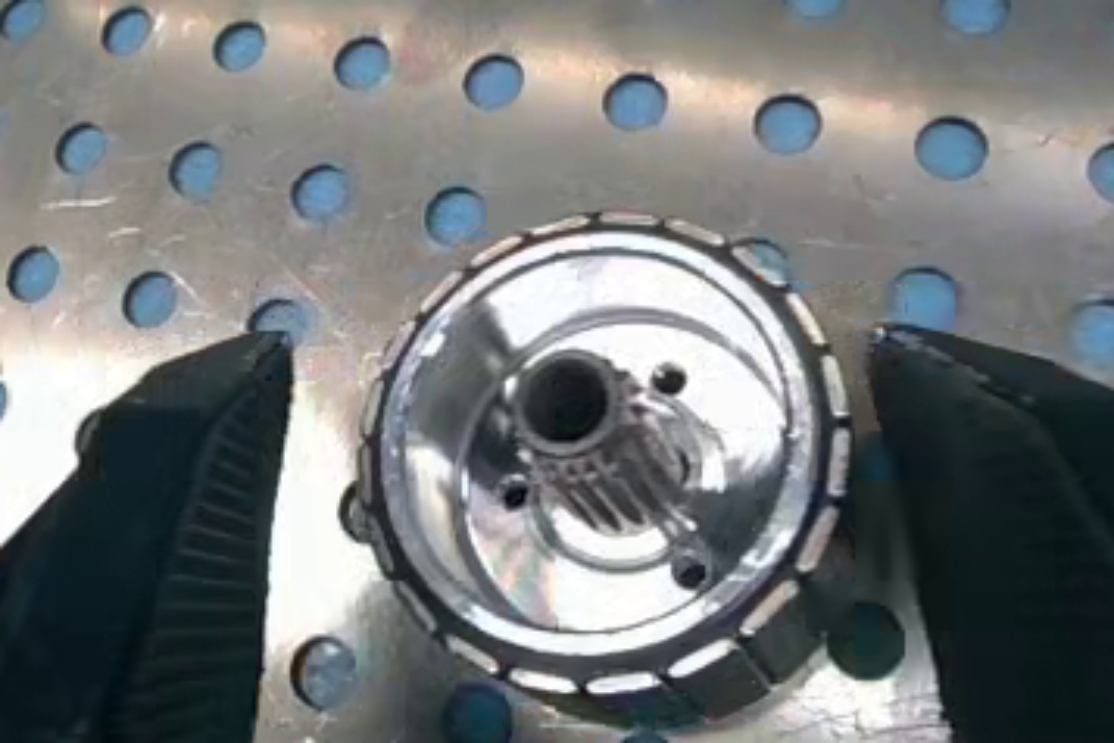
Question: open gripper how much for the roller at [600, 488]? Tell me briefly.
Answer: Something like 3.8 centimeters.

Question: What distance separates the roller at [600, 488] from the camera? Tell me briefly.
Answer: 9.9 centimeters or so.

